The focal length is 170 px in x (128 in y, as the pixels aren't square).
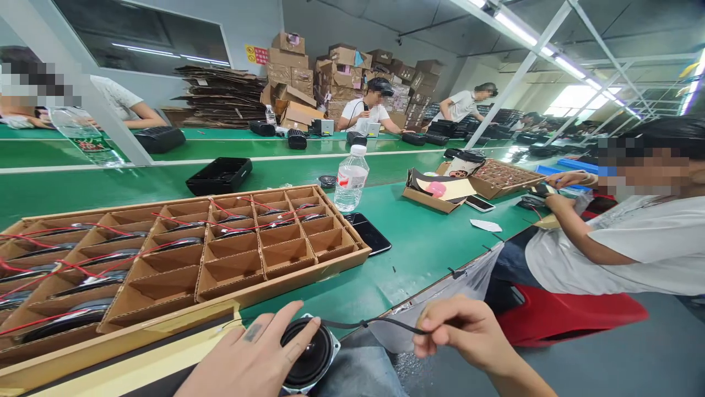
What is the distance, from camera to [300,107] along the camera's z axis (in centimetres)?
263.0

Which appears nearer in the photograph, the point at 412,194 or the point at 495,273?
the point at 412,194

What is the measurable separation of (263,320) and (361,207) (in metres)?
0.371

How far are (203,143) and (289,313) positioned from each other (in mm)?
1154

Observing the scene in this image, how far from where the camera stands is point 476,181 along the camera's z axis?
652 mm

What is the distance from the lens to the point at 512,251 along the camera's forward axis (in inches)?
26.48

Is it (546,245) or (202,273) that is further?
(546,245)

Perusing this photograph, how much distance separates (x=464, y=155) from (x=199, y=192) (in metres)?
0.814

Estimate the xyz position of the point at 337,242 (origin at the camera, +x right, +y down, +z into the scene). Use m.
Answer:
(-0.030, 0.119, 0.351)

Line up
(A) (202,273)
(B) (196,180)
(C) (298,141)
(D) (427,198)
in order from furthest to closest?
(C) (298,141) > (D) (427,198) > (B) (196,180) > (A) (202,273)

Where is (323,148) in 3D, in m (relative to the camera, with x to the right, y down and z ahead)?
(-0.227, -0.541, 1.396)

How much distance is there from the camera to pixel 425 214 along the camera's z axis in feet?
1.694

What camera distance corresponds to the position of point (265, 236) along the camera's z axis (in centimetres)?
30.8

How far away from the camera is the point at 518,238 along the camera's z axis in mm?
729

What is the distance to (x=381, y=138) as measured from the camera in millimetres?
1543

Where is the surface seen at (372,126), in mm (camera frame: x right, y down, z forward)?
(176, -814, 1467)

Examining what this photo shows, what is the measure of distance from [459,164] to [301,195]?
1.847 feet

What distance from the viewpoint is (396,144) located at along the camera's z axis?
5.166ft

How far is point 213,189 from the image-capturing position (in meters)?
0.443

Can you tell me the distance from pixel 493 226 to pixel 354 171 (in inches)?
18.42

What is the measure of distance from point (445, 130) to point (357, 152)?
192.9 cm

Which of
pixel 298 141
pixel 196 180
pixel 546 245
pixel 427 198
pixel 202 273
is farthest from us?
pixel 298 141

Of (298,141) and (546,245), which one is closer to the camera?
(546,245)
